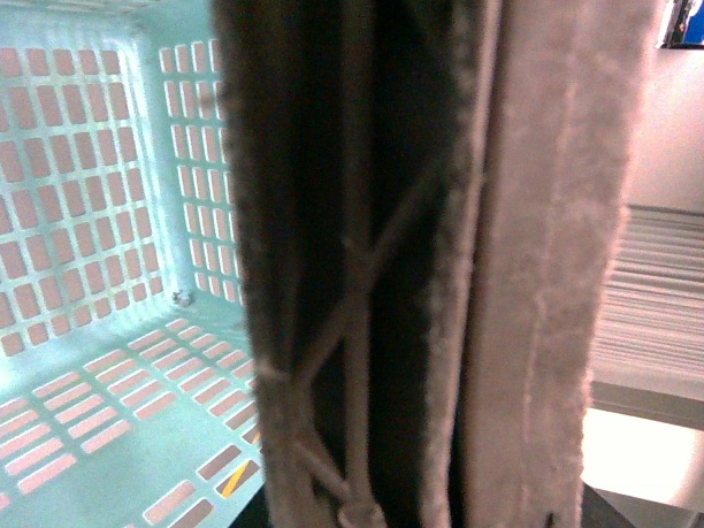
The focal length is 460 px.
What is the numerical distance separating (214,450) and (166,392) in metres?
0.06

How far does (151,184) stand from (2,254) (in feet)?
0.32

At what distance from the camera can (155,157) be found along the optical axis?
1.028 feet

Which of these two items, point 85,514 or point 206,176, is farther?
point 206,176

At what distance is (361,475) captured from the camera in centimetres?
6.3

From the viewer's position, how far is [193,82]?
0.28 metres

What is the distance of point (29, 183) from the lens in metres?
0.26

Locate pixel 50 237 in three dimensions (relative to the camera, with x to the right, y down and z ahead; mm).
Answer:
(-182, -16, 277)

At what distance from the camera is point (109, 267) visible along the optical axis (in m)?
0.31

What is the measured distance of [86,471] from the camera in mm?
231

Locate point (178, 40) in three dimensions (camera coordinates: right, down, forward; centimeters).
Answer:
(-10.3, -13.3, 27.4)

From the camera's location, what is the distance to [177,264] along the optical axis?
13.56 inches

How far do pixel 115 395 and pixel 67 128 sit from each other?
161 mm

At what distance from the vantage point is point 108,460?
9.32 inches

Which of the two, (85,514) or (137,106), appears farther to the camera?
(137,106)

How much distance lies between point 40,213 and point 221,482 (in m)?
0.19

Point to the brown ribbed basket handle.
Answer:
(544, 272)
